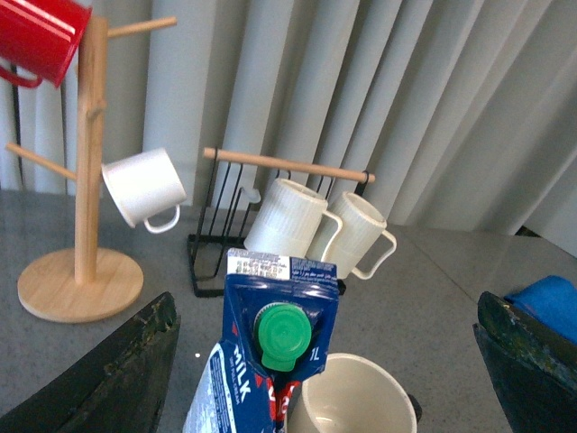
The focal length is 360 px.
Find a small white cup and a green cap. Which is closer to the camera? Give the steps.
Small white cup: pixel (142, 182), depth ~ 36.4 cm
Green cap: pixel (283, 325), depth ~ 18.2 cm
Compare the depths: 18.2 < 36.4
Answer: green cap
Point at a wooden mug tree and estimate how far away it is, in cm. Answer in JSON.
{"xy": [83, 283], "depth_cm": 40.6}
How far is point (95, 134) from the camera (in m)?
0.333
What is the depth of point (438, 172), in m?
0.840
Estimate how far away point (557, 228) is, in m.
1.046
